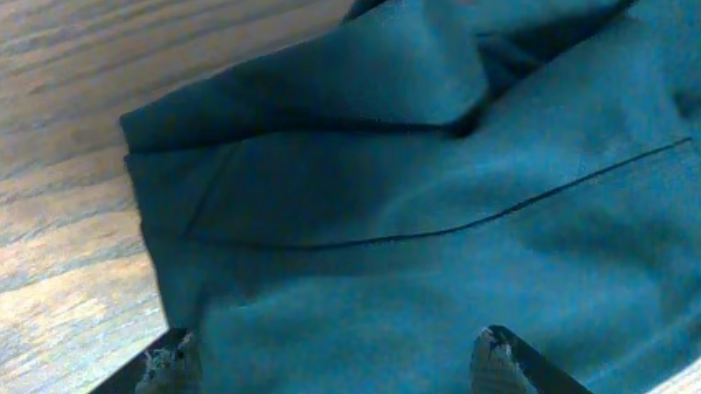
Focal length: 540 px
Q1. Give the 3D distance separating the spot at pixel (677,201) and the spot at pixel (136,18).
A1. 0.217 metres.

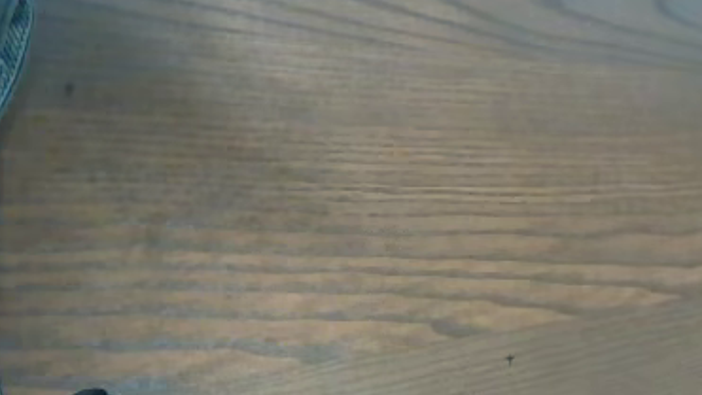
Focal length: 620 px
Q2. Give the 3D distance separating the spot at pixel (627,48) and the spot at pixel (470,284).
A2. 0.269 metres.

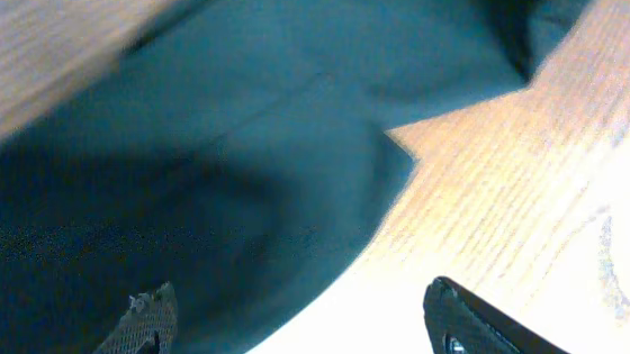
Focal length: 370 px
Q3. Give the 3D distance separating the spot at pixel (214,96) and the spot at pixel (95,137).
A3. 0.059 metres.

